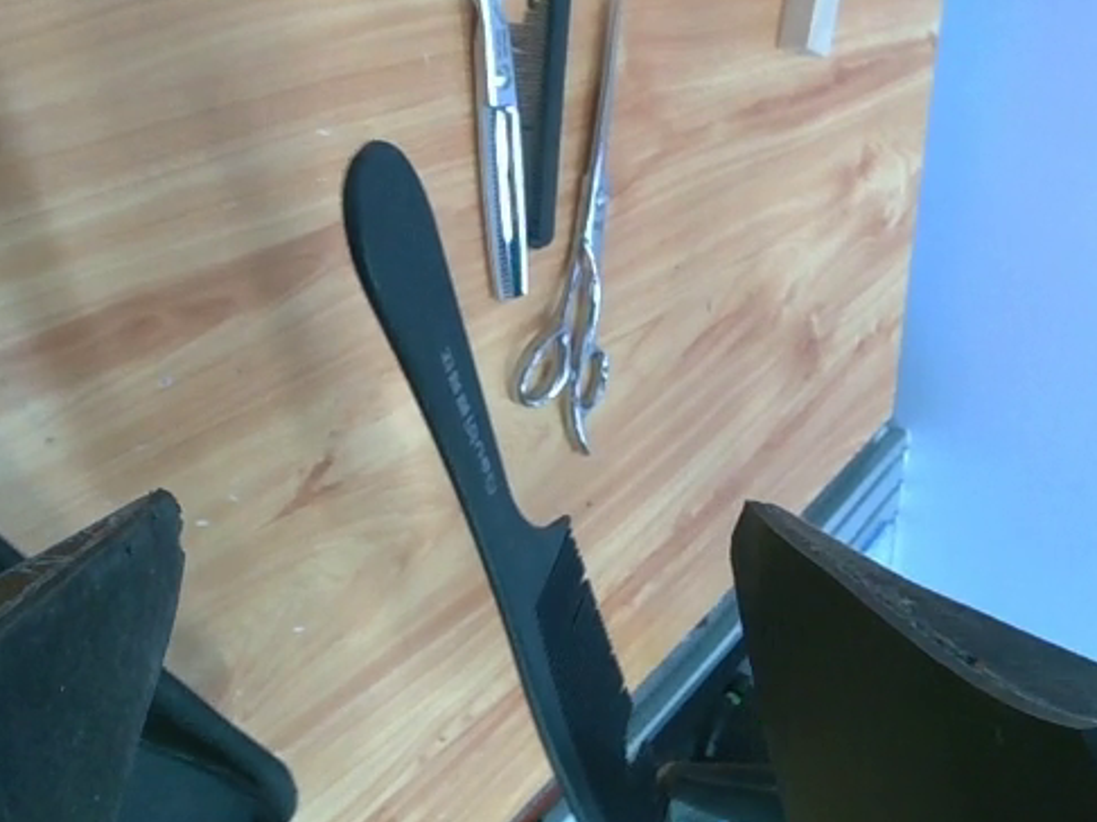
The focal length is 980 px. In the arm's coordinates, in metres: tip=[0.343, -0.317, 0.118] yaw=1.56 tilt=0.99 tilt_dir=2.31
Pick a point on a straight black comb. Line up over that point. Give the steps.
Straight black comb: at (563, 660)
Where the gripper would land: (97, 388)
Gap right in the image ≈ 0.040 m
Gap up in the image ≈ -0.045 m
Image right, in the arm's axes = (cos(yaw), sin(yaw)) = (cos(1.56), sin(1.56)) = (0.011, 1.000)
Image up, in the arm's axes = (-sin(yaw), cos(yaw)) = (-1.000, 0.011)
Move = gap right × image right + gap up × image up = 0.040 × (0.011, 1.000) + (-0.045) × (-1.000, 0.011) = (0.045, 0.040) m
Goal = tip + move = (0.343, -0.317) + (0.045, 0.040) = (0.388, -0.277) m
Distance to move = √(0.045² + 0.040²) = 0.060 m
Already lined up (within 0.02 m)? 0.060 ≥ 0.02, so no
